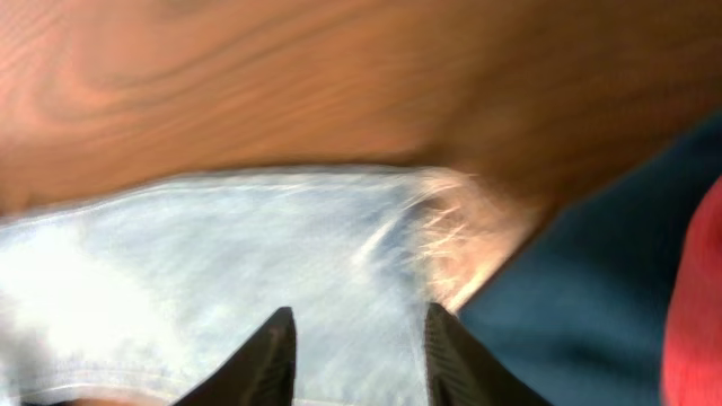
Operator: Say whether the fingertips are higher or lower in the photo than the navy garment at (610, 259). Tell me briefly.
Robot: The fingertips are lower in the photo.
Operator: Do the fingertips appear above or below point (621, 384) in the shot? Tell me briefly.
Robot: The fingertips appear above point (621, 384) in the shot.
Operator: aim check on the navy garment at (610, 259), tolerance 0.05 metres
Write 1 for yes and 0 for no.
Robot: 0
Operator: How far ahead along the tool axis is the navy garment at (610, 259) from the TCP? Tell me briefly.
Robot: The approach-axis offset between the TCP and the navy garment at (610, 259) is 12 millimetres.
